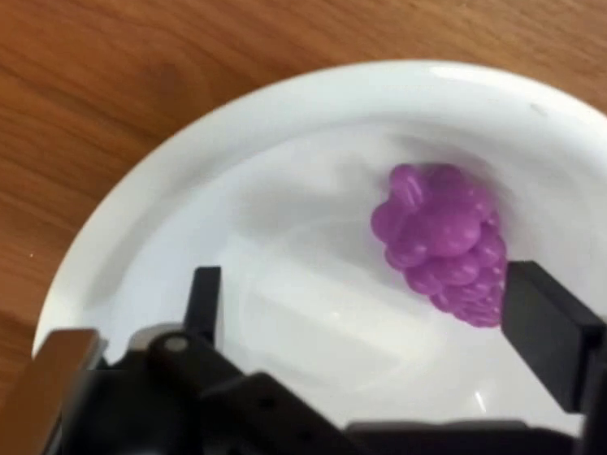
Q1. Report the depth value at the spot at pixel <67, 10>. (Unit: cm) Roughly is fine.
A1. approximately 21 cm

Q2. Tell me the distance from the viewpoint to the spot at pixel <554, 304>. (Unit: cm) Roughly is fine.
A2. approximately 14 cm

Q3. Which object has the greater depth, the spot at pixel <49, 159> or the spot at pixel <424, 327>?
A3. the spot at pixel <424, 327>

